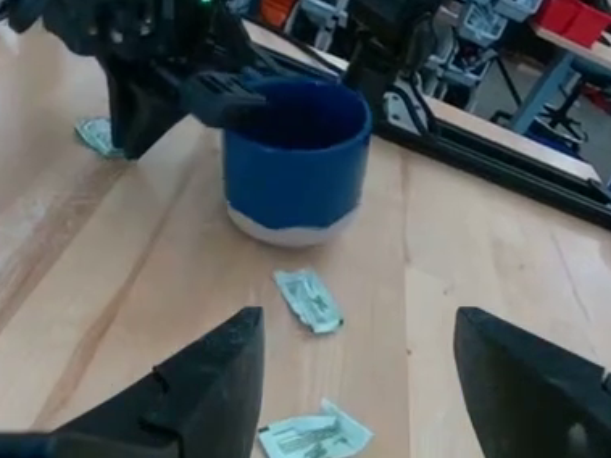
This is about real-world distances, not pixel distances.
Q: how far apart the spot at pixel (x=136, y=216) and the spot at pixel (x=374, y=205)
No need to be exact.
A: 8 inches
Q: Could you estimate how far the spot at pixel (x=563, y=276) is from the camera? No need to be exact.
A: 20 inches
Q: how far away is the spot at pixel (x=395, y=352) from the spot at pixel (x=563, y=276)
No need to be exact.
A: 10 inches
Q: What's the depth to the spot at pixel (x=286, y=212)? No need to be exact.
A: 14 inches
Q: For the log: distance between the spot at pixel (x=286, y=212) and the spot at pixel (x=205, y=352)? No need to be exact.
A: 11 inches
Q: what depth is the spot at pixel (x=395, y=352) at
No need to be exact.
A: 14 inches
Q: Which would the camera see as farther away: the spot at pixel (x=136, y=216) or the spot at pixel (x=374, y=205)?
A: the spot at pixel (x=374, y=205)
